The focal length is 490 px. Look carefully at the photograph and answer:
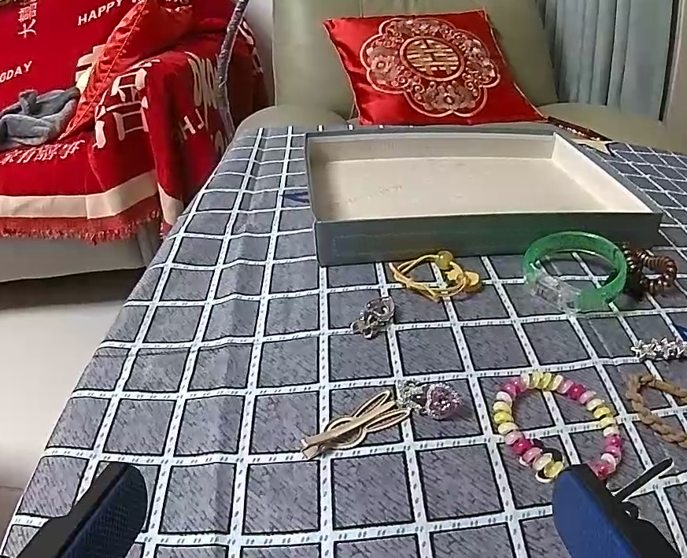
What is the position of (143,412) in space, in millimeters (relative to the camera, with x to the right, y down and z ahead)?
(-108, 70, 239)

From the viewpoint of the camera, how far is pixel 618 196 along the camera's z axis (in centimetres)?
40.7

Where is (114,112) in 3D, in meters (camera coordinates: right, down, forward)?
(-0.460, -0.345, 0.869)

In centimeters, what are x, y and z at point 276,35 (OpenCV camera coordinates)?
(-17.8, -66.0, 118.5)

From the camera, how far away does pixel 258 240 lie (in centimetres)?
38.5

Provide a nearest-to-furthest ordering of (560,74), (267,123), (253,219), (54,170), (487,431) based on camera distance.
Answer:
1. (487,431)
2. (253,219)
3. (267,123)
4. (54,170)
5. (560,74)

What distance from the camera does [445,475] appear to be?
0.200 m

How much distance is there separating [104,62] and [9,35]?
769mm

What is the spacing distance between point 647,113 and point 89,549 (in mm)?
1390

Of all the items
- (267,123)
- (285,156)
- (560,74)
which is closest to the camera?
(285,156)

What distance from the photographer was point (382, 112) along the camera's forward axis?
97.0 cm

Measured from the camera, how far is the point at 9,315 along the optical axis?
122.8cm

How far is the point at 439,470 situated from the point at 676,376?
16.6cm

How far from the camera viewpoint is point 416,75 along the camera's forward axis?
98.3 cm

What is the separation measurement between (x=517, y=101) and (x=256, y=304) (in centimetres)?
92.3

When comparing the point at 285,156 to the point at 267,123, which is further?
the point at 267,123

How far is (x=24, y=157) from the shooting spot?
38.66 inches

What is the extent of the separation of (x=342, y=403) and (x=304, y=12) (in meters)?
1.180

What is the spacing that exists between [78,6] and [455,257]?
5.362 feet

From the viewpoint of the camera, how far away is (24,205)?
965 mm

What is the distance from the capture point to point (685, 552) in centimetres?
15.0

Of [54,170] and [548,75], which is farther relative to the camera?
[548,75]

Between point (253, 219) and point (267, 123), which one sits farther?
point (267, 123)
